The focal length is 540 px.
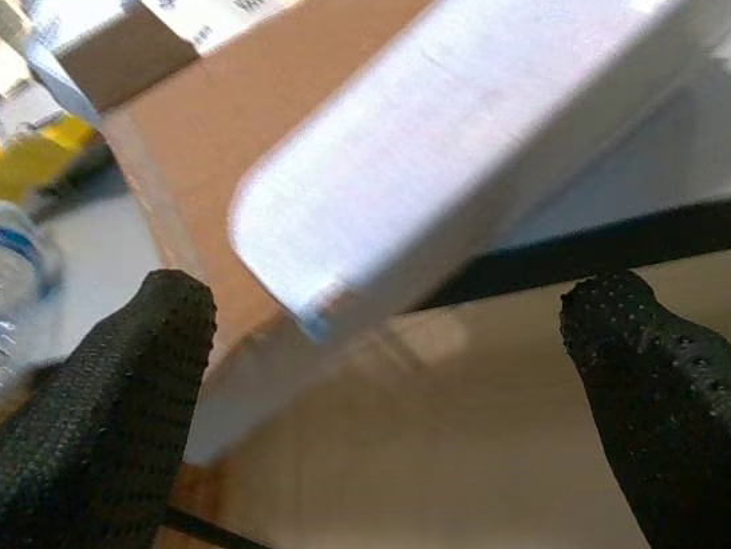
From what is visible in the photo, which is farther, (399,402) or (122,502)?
(399,402)

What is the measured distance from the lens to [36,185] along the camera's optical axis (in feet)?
0.986

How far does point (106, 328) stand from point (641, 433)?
7.5 centimetres

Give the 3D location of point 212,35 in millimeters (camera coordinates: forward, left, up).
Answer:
(212, 61, 96)

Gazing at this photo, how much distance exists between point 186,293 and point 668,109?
0.099 metres

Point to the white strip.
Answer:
(494, 113)

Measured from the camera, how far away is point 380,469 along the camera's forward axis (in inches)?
33.59

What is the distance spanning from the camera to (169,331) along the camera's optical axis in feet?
0.258

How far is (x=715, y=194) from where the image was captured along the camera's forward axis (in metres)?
0.088

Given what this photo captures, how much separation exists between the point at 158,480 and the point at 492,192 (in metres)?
0.059

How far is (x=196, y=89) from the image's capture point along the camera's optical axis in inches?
7.57

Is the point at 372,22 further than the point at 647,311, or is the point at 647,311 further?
the point at 372,22

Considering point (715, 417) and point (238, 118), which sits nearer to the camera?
point (715, 417)

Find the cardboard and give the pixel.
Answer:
[225, 180]

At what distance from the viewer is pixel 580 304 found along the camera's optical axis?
0.096m

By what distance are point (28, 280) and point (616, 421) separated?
24.9cm

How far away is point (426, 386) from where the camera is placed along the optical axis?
88.2 centimetres

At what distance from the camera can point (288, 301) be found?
6.7 cm

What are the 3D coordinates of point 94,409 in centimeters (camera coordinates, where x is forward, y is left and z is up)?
(6.2, 3.1, -1.5)
